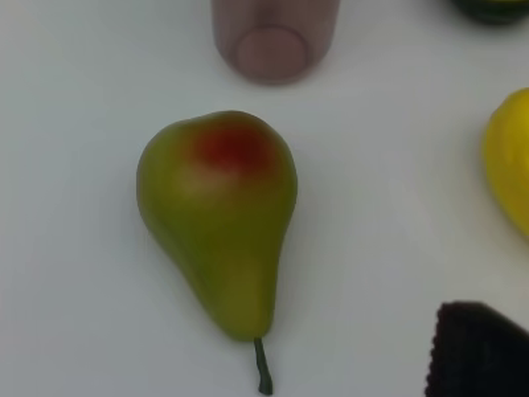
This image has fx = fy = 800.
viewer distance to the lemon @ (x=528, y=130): 13.8 inches
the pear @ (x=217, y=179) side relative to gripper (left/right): right
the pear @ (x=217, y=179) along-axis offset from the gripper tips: 7.8 inches
